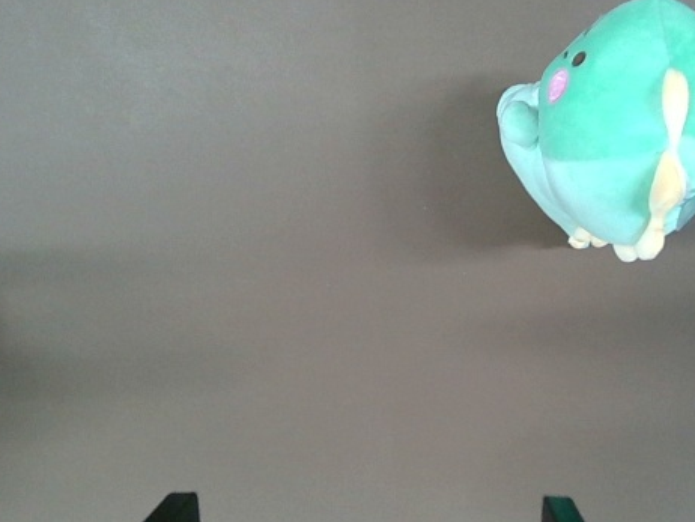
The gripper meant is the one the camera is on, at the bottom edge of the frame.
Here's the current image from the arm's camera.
Q1. if the hand moves 9.6cm straight ahead, does it still fall short of the plush
A1. Yep

Q2. How much left-right adjustment before the fingers are lined up with the plush?
A2. 11.5cm to the right

Q3. Check the wrist cam and decide if the hand goes up or down to aim at the plush.
A3. Up

